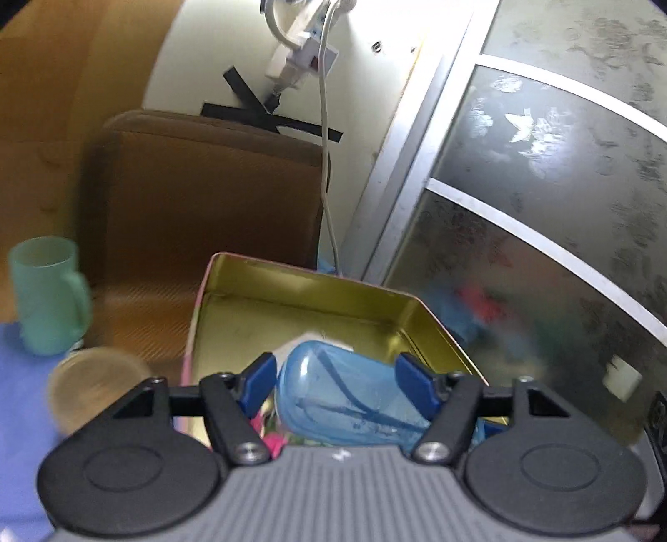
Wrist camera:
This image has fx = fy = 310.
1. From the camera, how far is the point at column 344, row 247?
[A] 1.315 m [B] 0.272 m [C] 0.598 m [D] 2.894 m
C
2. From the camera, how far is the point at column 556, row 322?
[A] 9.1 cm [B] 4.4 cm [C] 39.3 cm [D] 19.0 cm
C
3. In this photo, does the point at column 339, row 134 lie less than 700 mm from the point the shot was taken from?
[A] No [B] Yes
B
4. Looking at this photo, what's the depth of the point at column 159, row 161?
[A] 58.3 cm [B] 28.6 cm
B
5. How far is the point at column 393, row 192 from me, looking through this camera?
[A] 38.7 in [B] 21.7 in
B
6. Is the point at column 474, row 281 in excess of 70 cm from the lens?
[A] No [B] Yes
A
